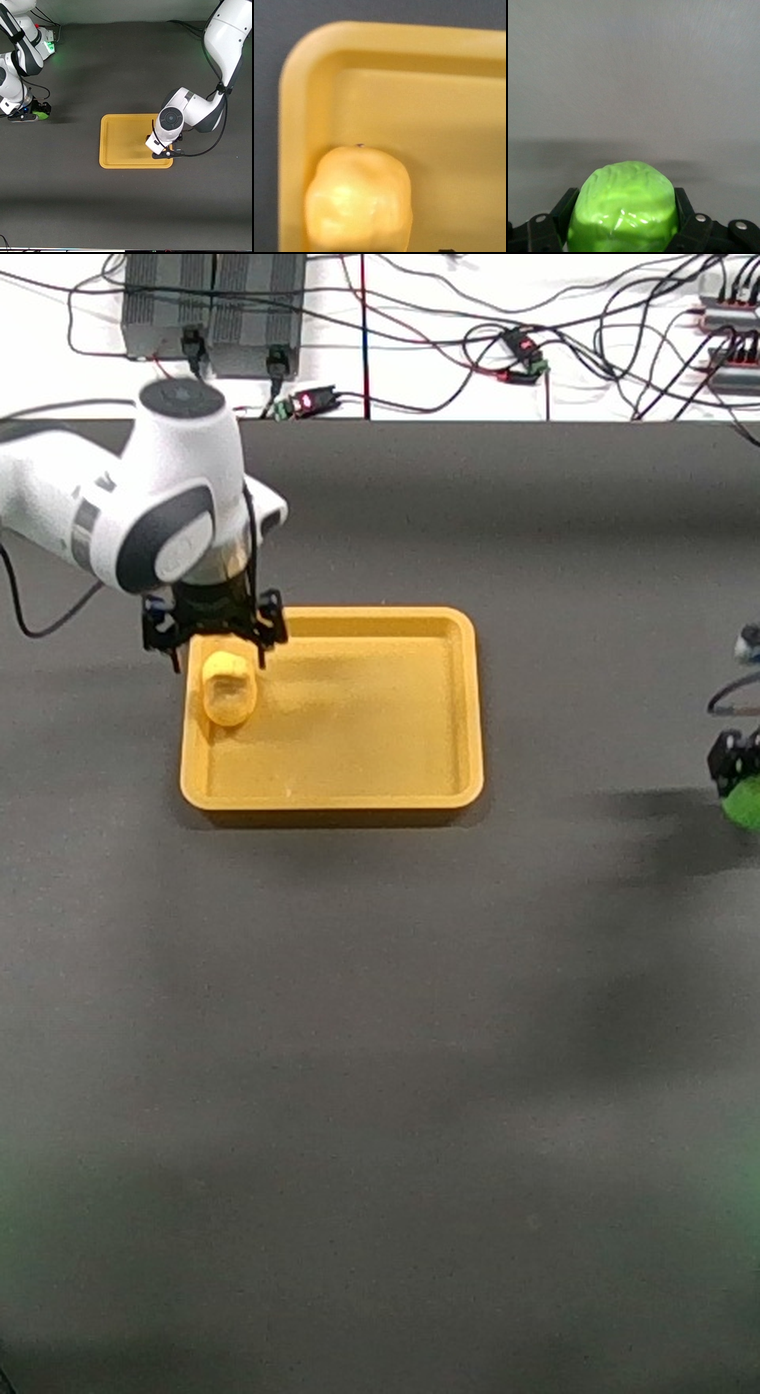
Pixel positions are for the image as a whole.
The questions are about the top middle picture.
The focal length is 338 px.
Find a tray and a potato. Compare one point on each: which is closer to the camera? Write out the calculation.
Tray: pixel (498, 150), depth ≈ 21.2 cm
Potato: pixel (359, 215), depth ≈ 18.1 cm
Depths: 18.1 < 21.2
Closer to the camera: potato
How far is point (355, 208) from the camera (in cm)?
18.1
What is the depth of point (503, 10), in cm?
19.5
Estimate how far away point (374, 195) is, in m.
0.18
